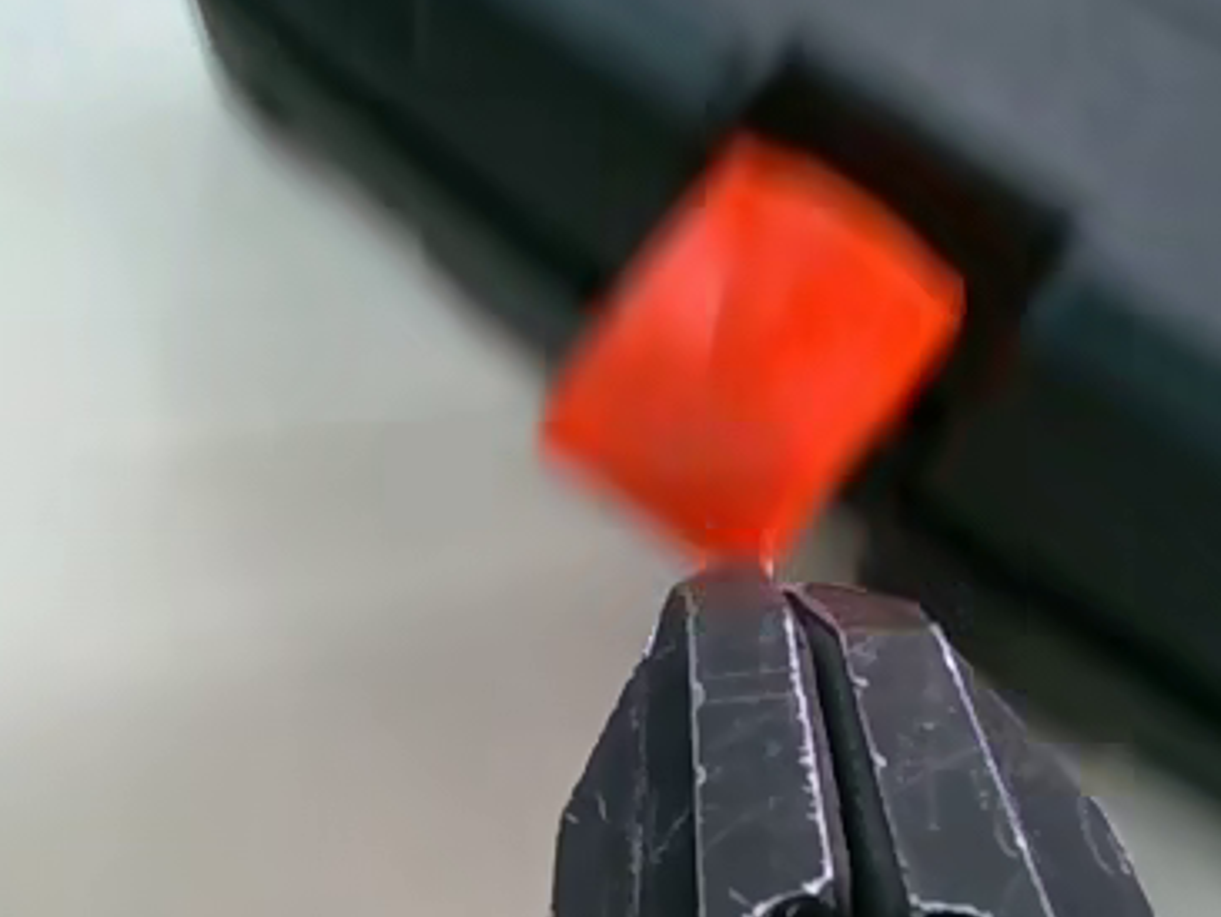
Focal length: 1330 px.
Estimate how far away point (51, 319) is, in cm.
18.4
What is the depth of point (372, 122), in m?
0.16
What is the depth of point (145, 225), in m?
0.19
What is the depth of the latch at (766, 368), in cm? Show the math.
Physical size ≈ 2.9 cm
Opposite edges: (633, 265), (868, 448)
Size in the image = sqrt((868 - 633)^2 + (448 - 265)^2) = 298 px
Distance from the camera = focal length * physical size / size in the image = 1330 * 2.9 / 298 = 12.9 cm
